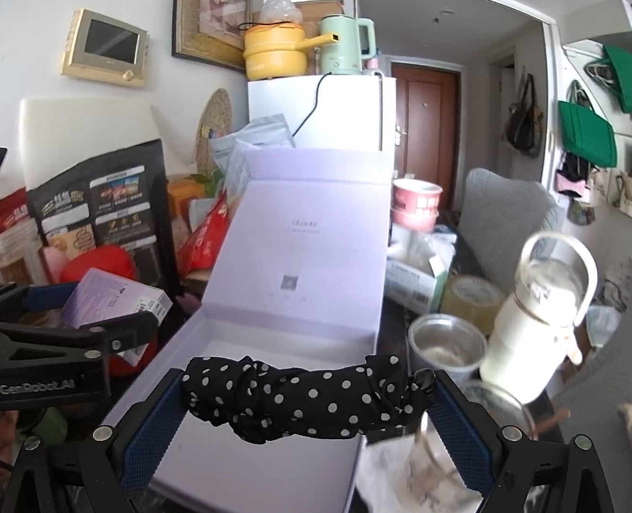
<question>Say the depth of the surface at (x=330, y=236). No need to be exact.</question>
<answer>37cm</answer>
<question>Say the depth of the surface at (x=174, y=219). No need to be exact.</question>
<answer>53cm</answer>
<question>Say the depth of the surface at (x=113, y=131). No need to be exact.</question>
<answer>44cm</answer>
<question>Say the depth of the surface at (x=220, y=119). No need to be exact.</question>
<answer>64cm</answer>
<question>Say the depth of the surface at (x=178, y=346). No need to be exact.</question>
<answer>30cm</answer>
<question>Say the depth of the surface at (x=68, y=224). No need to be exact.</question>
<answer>30cm</answer>
